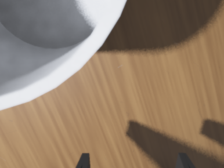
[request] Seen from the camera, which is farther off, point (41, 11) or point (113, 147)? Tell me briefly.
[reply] point (113, 147)
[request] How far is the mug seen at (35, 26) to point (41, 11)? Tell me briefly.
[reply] approx 0.010 meters
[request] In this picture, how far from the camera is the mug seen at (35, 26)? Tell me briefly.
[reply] It's roughly 0.129 meters from the lens.
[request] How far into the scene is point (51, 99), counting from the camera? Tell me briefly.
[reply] Maybe 0.148 meters.
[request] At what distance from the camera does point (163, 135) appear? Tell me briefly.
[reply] 0.159 meters.
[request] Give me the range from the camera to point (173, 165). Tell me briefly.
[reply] Depth: 0.168 meters.
